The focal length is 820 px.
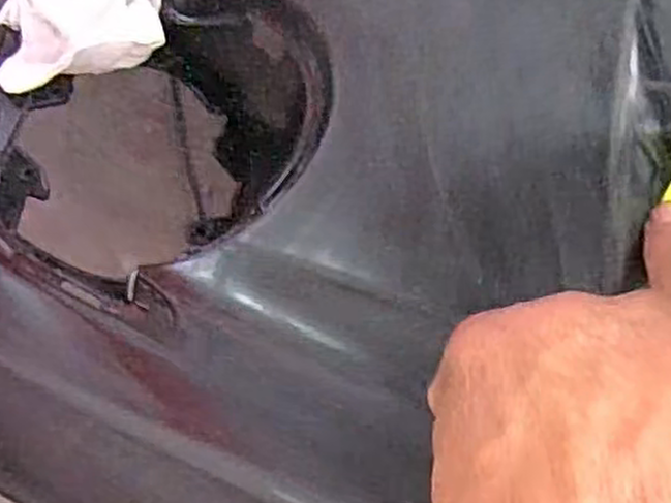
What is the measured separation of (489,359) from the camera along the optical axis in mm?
218

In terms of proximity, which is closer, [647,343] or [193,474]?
[647,343]

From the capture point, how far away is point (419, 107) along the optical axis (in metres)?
0.324

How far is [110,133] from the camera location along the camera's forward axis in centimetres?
117.6

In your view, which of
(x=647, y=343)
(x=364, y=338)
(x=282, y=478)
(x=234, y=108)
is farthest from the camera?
(x=234, y=108)

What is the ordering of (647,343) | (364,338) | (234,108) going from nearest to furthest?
(647,343) → (364,338) → (234,108)

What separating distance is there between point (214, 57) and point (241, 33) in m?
0.034

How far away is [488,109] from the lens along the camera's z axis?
1.042 feet

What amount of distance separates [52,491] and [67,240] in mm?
909

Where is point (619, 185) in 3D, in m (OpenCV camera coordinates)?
(0.100, -0.023, 0.299)

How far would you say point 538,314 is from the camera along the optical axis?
0.223 metres

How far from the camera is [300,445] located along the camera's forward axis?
0.936 ft

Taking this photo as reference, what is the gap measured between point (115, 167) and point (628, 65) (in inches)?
38.85

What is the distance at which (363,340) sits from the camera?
1.005ft

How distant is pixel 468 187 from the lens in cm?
31.1

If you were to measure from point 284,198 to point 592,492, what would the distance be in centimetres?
18.5

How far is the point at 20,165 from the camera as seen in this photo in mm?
427

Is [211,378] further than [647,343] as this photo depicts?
Yes

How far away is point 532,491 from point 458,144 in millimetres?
158

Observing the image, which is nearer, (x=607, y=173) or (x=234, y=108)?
(x=607, y=173)

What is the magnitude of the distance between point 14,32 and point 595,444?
0.394 metres

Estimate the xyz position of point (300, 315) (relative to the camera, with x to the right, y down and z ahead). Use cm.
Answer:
(-1.4, 2.5, 31.8)

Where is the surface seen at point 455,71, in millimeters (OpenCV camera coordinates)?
(46, -69, 324)
